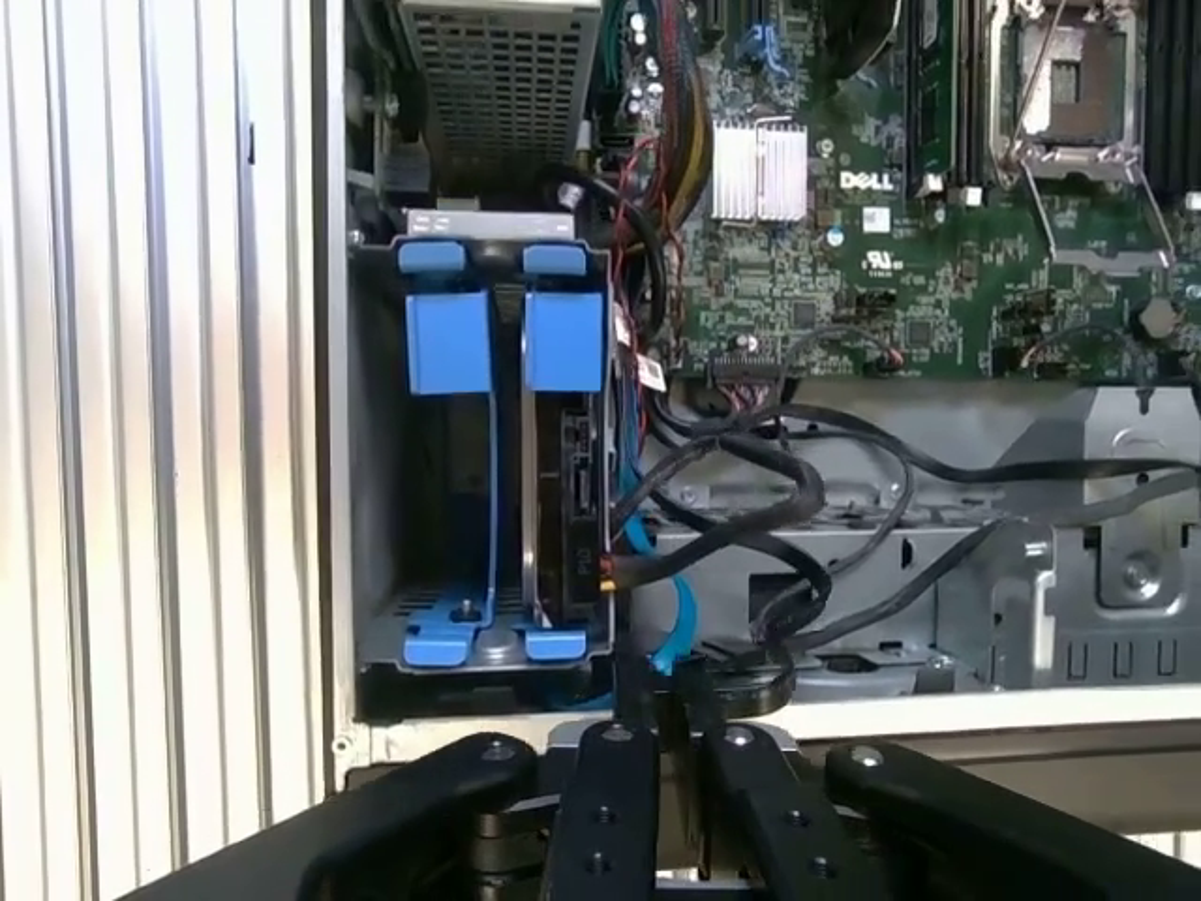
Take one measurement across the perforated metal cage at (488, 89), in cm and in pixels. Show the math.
Real size ≈ 4.9 cm
Endpoints: (428, 89), (586, 89)
Size in the image = 586 - 428 = 158 px
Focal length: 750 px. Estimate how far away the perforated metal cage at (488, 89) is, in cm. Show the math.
Depth = focal length * real size / size in the image = 750 * 4.9 / 158 = 23.3 cm
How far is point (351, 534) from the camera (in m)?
0.188
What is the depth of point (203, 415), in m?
0.337
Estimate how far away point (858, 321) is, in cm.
35.0
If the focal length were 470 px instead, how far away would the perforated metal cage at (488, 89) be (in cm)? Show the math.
Depth = focal length * real size / size in the image = 470 * 4.9 / 158 = 14.6 cm
